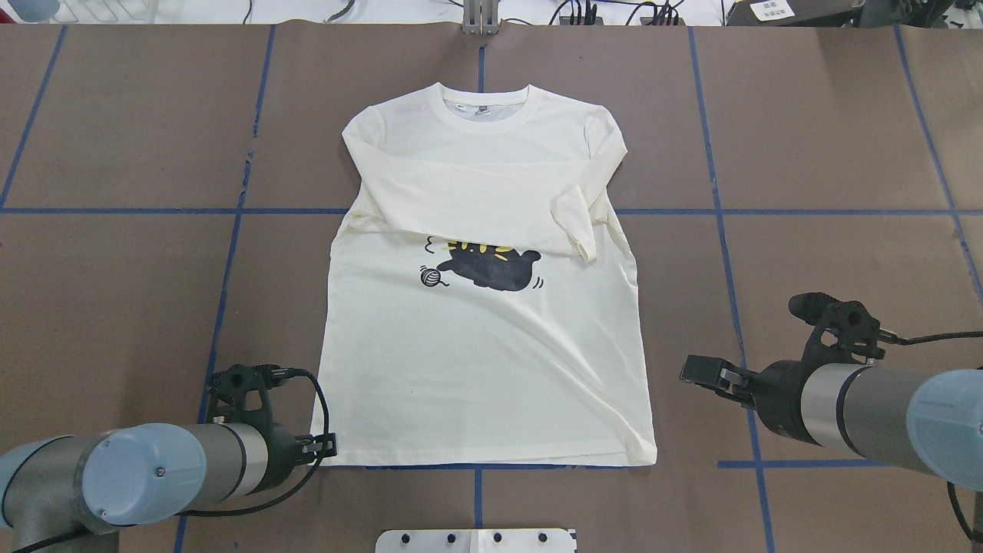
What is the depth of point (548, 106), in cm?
97.2
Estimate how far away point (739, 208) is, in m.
0.900
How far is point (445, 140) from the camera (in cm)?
94.0
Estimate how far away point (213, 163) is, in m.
0.930
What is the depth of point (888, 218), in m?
0.898
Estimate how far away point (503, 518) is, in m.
0.733
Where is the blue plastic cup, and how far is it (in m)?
(29, 11), 1.079 m
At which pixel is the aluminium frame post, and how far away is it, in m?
(480, 17), 0.991 m
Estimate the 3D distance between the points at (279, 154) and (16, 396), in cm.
52.5
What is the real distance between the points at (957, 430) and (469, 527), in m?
0.548
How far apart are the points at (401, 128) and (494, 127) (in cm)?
16.5
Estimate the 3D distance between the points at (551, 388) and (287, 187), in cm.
54.7
